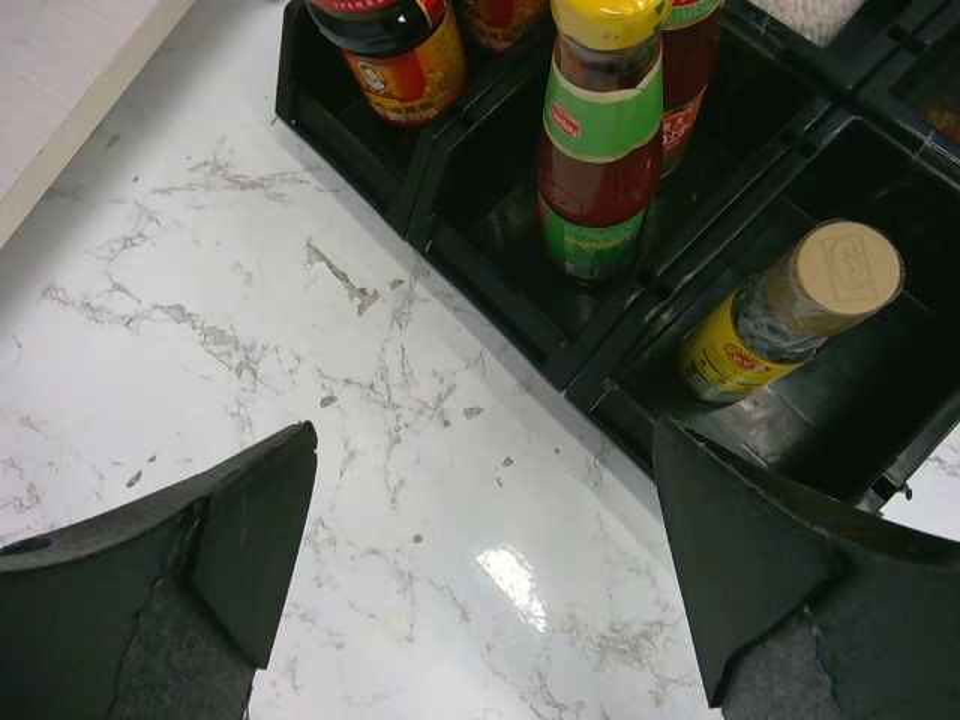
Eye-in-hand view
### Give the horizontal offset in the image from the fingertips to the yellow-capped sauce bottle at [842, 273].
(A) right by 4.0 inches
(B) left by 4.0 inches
(A) right by 4.0 inches

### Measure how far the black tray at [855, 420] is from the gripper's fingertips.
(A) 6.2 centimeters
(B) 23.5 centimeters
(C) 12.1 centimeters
(B) 23.5 centimeters

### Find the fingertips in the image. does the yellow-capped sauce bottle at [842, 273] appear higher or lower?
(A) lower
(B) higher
(B) higher

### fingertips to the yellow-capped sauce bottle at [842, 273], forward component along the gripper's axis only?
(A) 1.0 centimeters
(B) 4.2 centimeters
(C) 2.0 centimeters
(B) 4.2 centimeters

